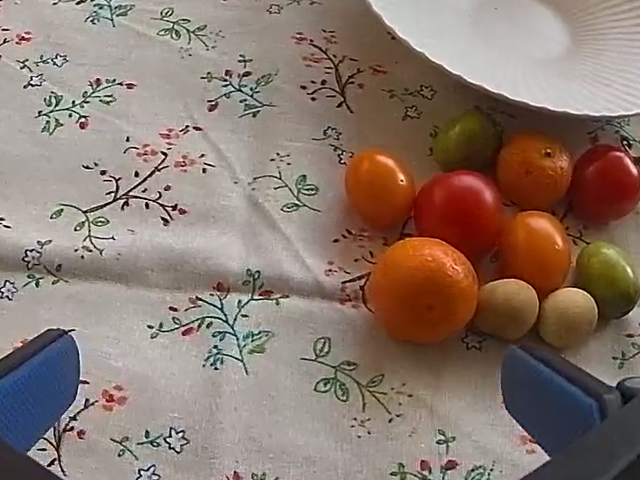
gripper opening for the big orange near column 421, row 291	4cm
the big orange near column 421, row 291 → the floral cloth near column 160, row 79 length	19cm
sensor-to-big orange near column 421, row 291 distance	25cm
